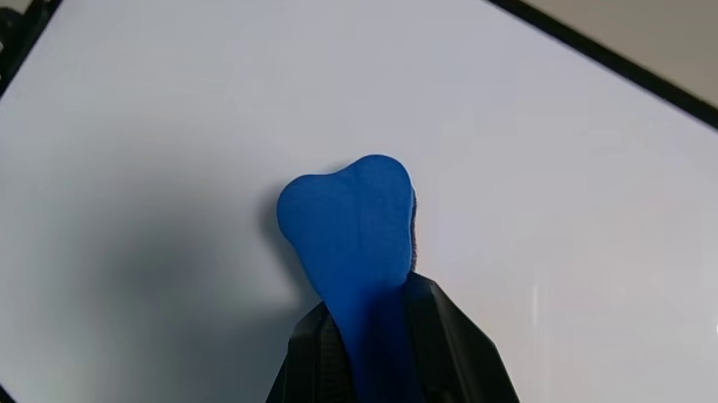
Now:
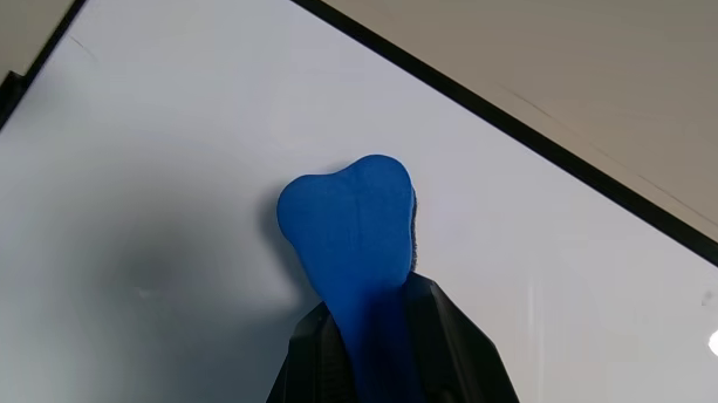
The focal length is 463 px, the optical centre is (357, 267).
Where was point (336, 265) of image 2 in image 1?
moved
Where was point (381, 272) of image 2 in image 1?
moved
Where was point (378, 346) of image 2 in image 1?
moved
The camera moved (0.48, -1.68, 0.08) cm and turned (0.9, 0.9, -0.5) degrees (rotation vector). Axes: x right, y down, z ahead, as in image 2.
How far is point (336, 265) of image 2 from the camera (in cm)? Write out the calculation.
Match in image 1: it moved, so can't triangulate
Depth by eye ≈ 12.9 cm
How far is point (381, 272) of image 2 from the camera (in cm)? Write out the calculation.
Match in image 1: it moved, so can't triangulate
Depth by eye ≈ 13.0 cm
